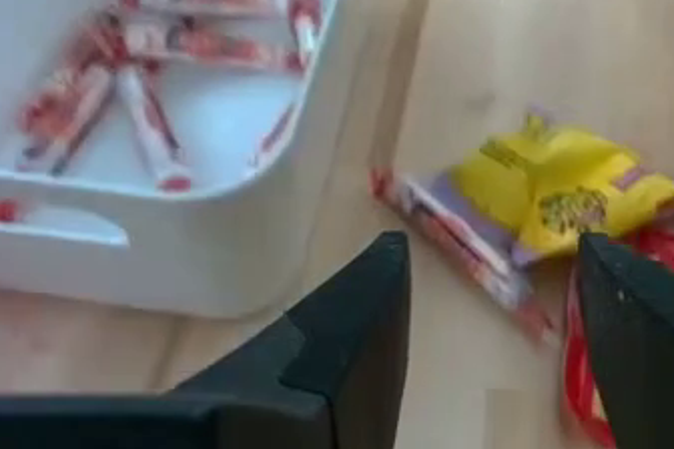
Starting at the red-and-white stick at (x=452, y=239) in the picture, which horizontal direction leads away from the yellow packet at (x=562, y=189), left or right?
left

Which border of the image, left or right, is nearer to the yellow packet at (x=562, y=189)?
right

